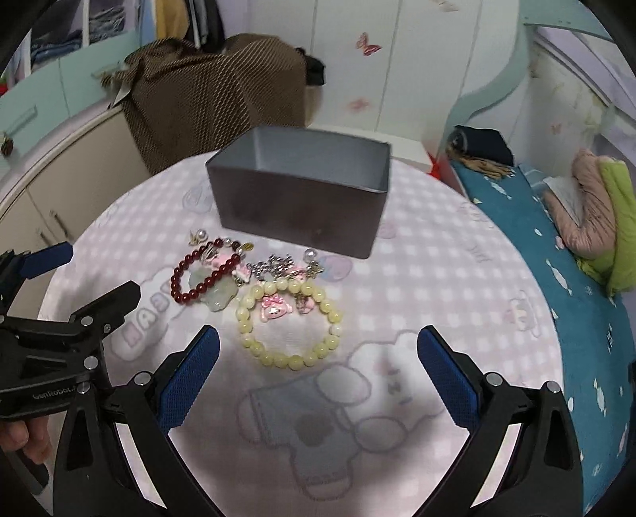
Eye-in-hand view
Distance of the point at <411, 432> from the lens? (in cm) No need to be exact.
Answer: 12 centimetres
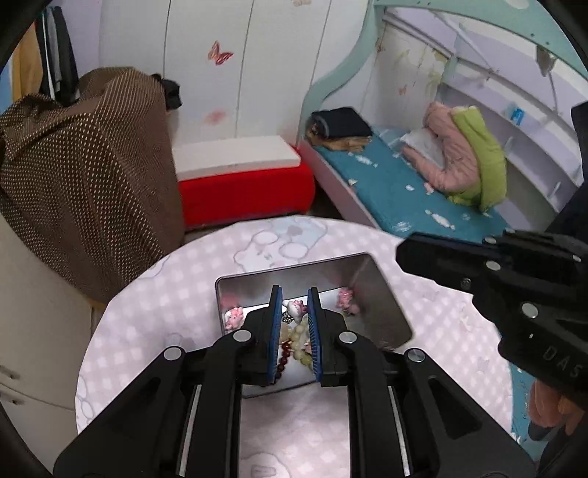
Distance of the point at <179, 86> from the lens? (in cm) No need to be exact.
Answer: 76 centimetres
